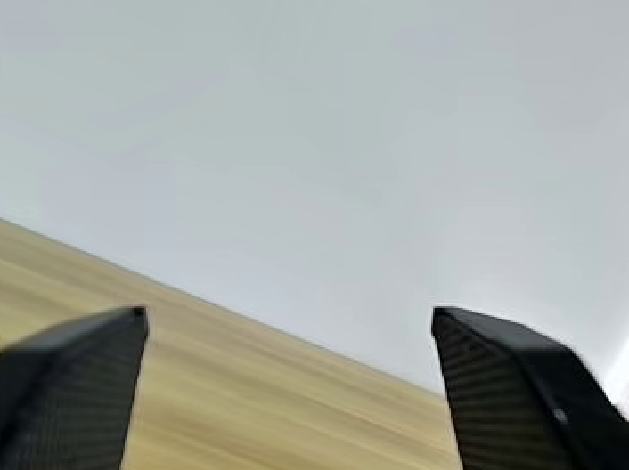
Q: What's the depth to the spot at pixel (555,348) (m)? Just the number.
A: 0.077
Q: Is the spot at pixel (275,162) less than 0.3 metres from the camera? (Y/N)
A: N.
Q: Roughly how far is the spot at pixel (555,348) from the spot at pixel (57,221) in the actual scene (m)? Just the number.
A: 0.512
Q: Estimate the camera's range to the spot at pixel (57,221). Give it in m. Just the number.
A: 0.503
Q: What's the camera's distance to the spot at pixel (228,262) (m)? Just the number.
A: 0.555
Q: What's the camera depth reading for the spot at pixel (45,56) (m)? Just the number.
A: 0.468
